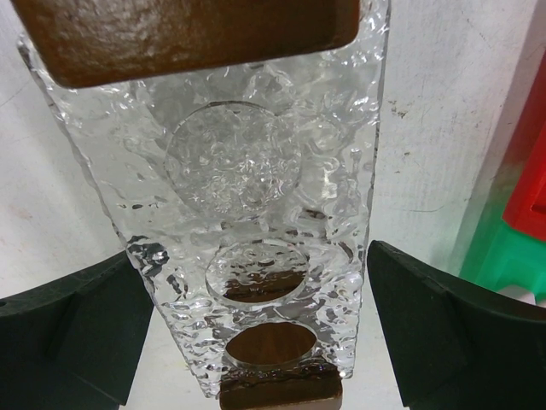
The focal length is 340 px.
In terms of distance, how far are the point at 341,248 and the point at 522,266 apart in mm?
129

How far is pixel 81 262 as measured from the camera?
0.205 metres

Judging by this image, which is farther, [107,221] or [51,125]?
[107,221]

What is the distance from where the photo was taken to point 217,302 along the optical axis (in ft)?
0.394

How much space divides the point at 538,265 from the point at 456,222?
0.049 metres

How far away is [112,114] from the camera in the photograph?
7.6cm

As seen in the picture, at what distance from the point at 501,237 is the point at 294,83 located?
16.2 cm

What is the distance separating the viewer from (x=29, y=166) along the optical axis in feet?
0.531

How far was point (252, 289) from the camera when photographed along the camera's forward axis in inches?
4.61

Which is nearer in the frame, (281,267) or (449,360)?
(449,360)

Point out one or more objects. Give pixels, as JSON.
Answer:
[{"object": "clear textured tray", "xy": [256, 171]}]

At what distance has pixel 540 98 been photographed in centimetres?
15.6

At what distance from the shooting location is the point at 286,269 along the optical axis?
11.4 centimetres

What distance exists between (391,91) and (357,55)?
87 millimetres

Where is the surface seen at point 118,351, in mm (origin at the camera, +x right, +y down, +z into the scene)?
(-48, 46, 105)

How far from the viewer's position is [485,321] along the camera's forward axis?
0.069 metres

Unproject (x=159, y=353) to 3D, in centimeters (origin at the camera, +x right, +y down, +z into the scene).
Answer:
(-9.3, 12.5, 27.8)

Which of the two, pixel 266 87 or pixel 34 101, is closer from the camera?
pixel 266 87
